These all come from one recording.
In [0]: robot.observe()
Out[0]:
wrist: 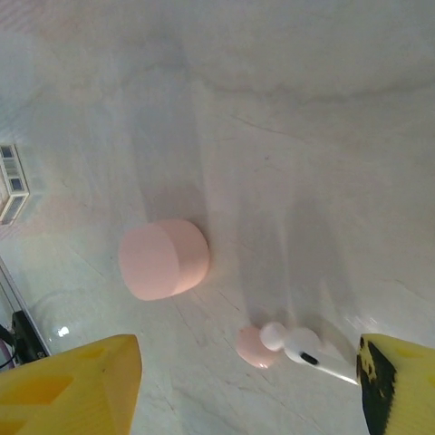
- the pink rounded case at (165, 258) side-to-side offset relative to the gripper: 1.6 inches left.
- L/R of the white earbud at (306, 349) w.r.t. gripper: Right.
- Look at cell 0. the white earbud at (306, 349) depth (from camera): 5.7 inches.
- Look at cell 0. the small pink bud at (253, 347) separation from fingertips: 3.0 inches.
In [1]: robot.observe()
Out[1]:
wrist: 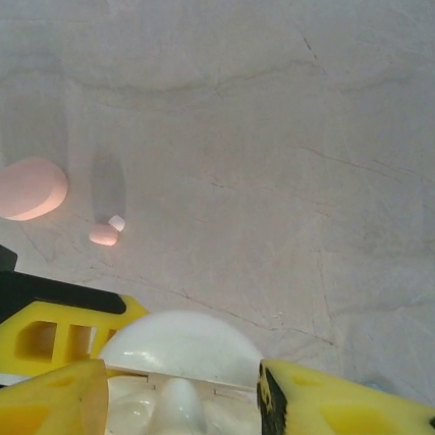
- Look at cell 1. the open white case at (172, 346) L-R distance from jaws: 0.1 inches left.
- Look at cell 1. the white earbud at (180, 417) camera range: 3.7 inches.
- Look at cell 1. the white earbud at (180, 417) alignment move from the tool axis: 0.0 inches left and 0.3 inches down.
